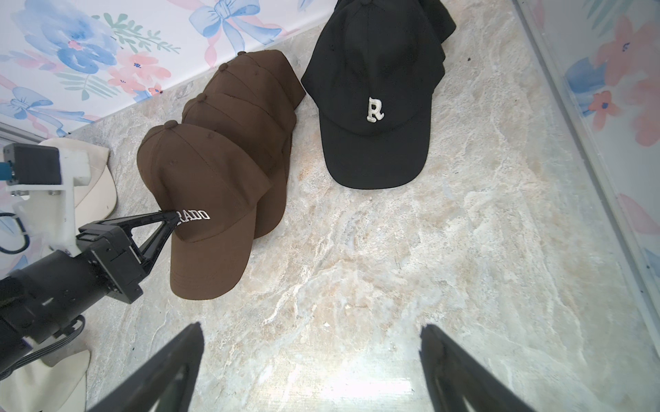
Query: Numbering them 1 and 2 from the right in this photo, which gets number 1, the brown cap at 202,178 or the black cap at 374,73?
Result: the black cap
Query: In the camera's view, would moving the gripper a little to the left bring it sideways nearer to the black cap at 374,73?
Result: no
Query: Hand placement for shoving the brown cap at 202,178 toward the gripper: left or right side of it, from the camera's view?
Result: left
